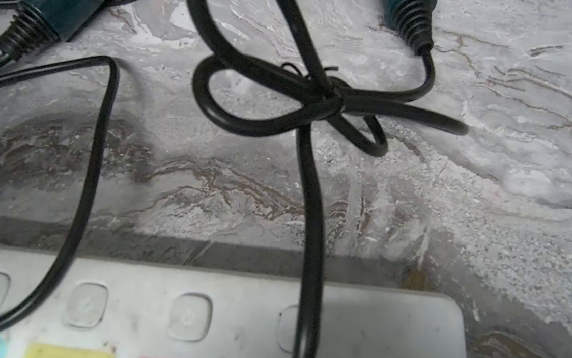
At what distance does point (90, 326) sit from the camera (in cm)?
12.1

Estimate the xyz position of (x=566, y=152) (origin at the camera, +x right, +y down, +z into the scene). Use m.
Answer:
(0.154, -0.013, 0.184)

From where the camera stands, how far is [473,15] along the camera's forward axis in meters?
0.232

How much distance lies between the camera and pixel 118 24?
24.1 cm

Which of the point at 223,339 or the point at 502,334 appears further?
the point at 502,334

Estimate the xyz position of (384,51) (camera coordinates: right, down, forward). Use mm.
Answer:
(64, -76, 221)

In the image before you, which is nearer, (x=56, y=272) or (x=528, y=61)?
(x=56, y=272)

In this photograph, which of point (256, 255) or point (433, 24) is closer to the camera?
point (256, 255)

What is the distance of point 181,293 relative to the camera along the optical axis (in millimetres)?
125

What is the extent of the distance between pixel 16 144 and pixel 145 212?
9.0cm

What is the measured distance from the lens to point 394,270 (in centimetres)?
16.1

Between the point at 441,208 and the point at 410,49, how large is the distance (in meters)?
0.102

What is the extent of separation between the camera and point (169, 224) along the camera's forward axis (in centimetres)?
17.5

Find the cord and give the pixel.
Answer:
(311, 221)

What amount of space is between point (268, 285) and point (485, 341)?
0.102 m

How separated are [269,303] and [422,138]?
0.126 metres

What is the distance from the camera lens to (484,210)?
0.172 metres

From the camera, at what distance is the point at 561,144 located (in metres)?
0.187
